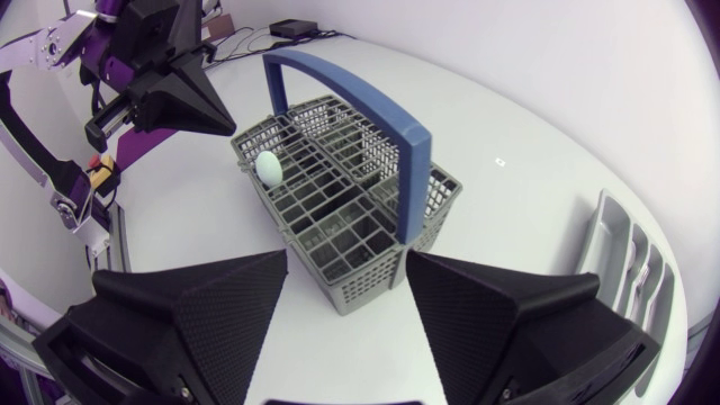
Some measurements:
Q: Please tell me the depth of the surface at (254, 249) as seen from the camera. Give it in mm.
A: The surface at (254, 249) sits about 319mm away.
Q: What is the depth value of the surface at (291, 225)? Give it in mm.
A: I'd estimate 199mm.
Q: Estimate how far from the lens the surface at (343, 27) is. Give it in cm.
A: It's roughly 87.0cm from the lens.
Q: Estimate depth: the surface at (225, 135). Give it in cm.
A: I'd say 19.3cm.
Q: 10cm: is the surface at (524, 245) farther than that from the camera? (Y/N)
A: Y.
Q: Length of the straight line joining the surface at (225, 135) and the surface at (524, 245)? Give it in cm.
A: Roughly 38.4cm in a straight line.
